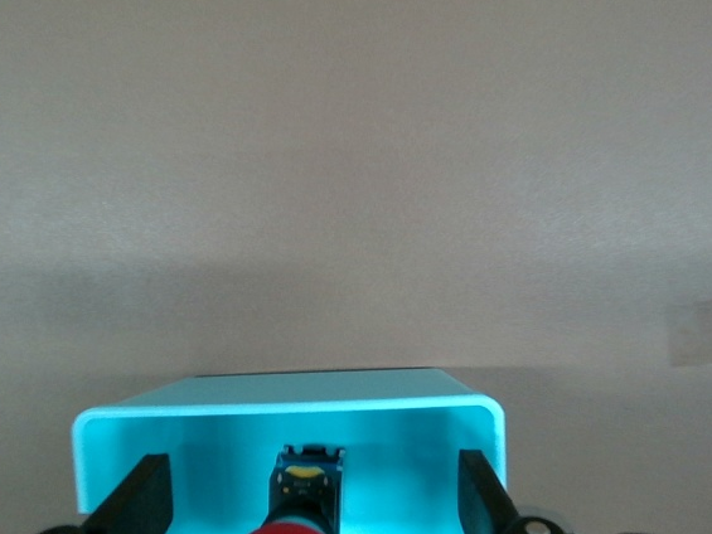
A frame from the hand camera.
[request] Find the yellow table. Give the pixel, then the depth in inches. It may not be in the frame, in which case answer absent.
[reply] absent
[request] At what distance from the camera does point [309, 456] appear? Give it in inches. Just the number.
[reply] 8.5
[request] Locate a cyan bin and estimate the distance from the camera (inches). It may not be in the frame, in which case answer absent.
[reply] [287, 406], 6.5 inches
